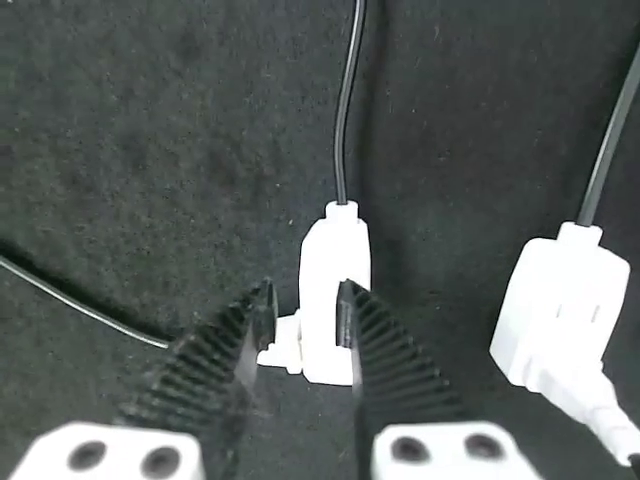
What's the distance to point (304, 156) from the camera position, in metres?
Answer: 0.146 m
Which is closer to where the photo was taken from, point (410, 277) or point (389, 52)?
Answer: point (389, 52)
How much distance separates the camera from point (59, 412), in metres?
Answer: 0.184 m
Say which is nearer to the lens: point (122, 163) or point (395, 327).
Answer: point (395, 327)
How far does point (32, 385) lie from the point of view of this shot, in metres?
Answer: 0.180 m
